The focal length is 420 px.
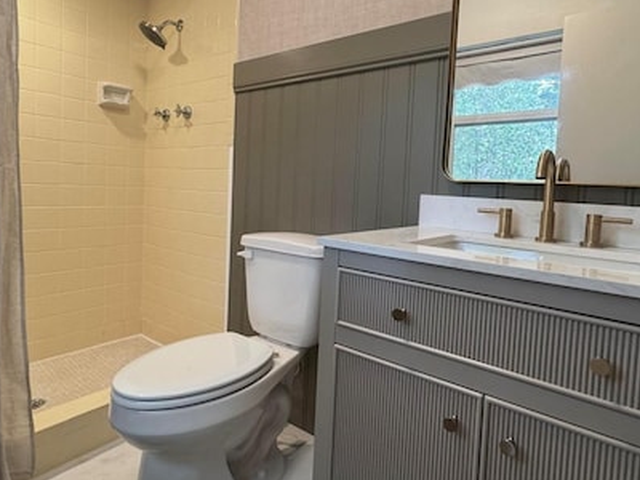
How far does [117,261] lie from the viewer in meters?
2.54

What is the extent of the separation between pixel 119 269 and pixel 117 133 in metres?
0.79

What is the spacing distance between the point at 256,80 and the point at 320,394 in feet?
4.36

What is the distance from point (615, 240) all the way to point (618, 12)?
22.6 inches

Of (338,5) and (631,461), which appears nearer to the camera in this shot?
(631,461)

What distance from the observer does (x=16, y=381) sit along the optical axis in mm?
1355

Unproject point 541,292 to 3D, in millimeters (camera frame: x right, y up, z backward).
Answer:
(372, -84, -707)

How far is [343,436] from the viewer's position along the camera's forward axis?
1019 mm

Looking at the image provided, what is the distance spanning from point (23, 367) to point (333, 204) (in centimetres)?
111

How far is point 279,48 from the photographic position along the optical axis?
171cm

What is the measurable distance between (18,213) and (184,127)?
1109 mm

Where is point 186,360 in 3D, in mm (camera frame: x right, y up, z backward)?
(-378, -338, -1260)

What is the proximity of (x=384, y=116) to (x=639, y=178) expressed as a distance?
2.48 feet

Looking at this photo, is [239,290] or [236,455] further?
[239,290]

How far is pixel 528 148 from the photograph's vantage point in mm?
1156

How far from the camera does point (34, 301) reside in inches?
89.1

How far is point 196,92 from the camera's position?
2155 mm

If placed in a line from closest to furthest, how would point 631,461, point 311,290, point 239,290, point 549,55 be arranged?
point 631,461 < point 549,55 < point 311,290 < point 239,290

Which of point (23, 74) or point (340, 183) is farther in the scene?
point (23, 74)

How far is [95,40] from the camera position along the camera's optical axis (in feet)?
7.44

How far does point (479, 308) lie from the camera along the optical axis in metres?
0.78

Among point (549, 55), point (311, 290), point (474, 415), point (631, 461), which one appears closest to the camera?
point (631, 461)

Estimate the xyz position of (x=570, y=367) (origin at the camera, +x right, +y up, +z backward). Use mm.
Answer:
(408, -203, -695)
